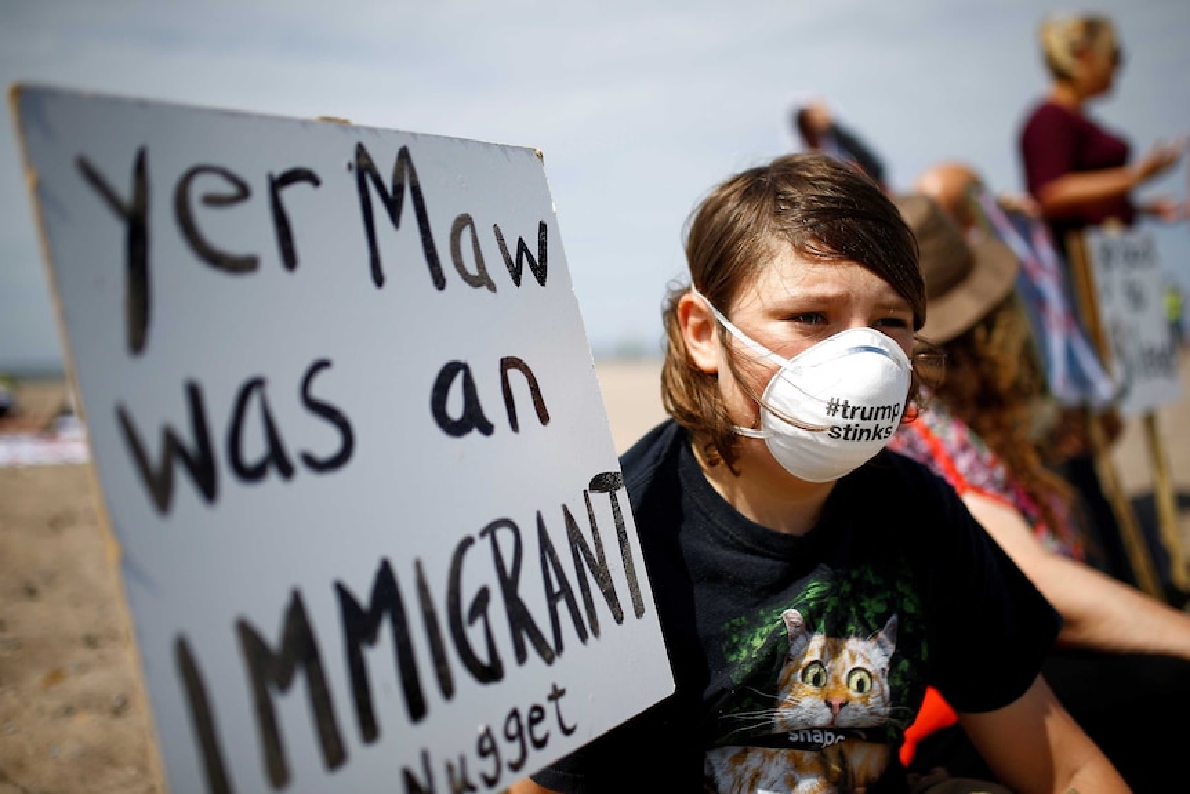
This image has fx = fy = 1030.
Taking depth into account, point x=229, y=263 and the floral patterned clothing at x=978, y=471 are 86.7 cm apart.
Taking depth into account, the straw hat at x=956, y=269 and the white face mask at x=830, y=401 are 61.2 cm apart.
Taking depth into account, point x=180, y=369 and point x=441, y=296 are 18.3 cm apart.
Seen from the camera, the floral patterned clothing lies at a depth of 118.0 cm.
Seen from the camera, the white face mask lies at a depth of 83.5 cm.
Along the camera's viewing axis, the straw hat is 135.1 cm out.
